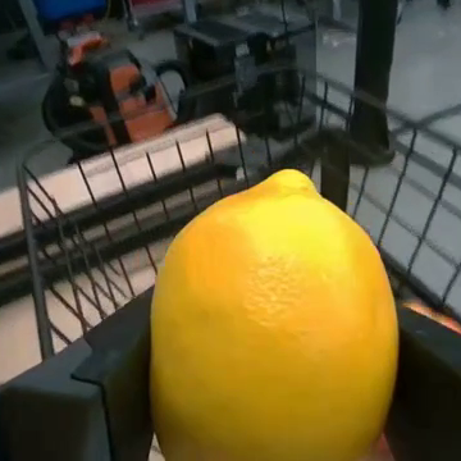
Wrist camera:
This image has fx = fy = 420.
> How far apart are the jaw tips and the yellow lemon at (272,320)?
4.1 centimetres.
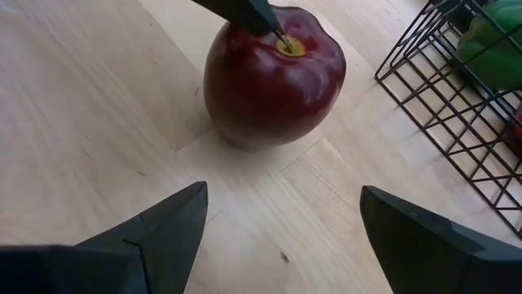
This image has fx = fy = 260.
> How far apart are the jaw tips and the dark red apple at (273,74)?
5.0 centimetres.
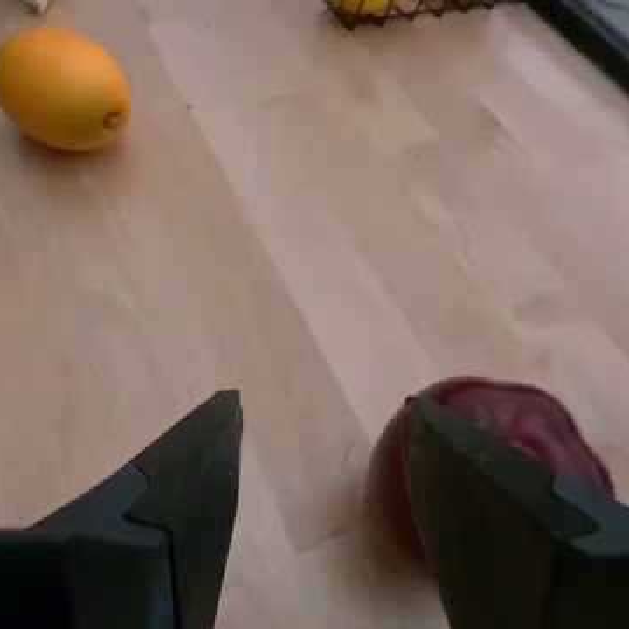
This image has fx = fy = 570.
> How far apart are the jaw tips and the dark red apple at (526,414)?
9.0 centimetres.
